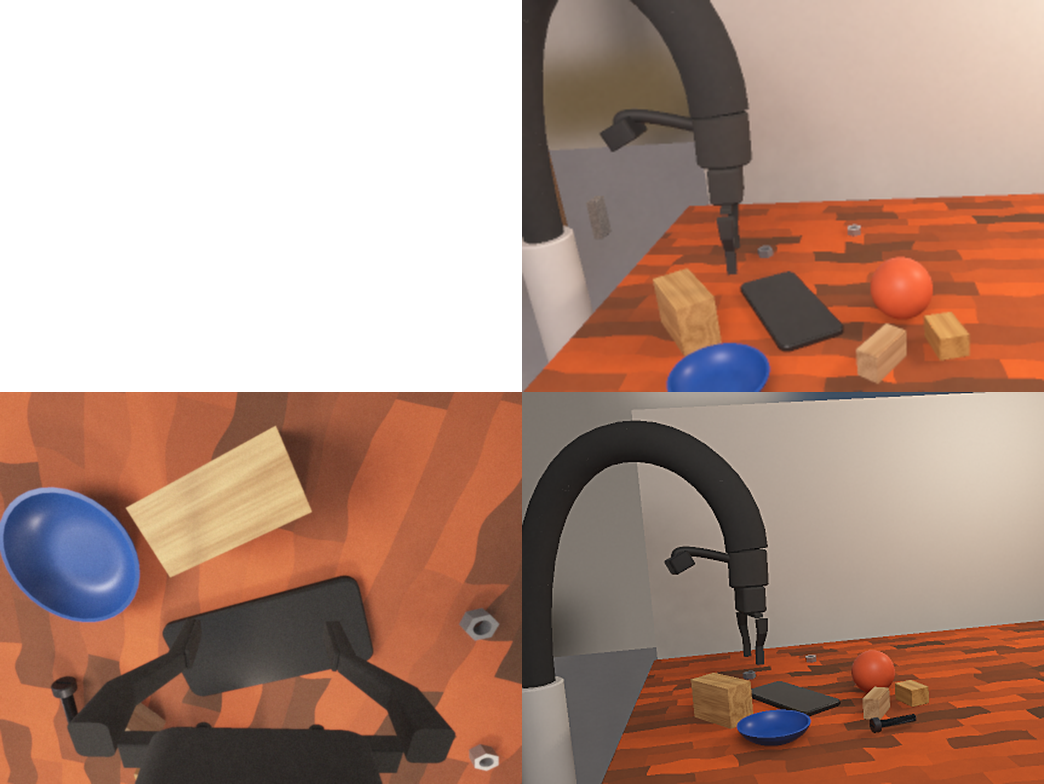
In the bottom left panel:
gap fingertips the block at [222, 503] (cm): 6.6
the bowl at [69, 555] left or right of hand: left
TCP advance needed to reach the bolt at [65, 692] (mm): 60
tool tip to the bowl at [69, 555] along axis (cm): 7.6
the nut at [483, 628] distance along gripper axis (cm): 5.8
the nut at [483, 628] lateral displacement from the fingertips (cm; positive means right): 16.1
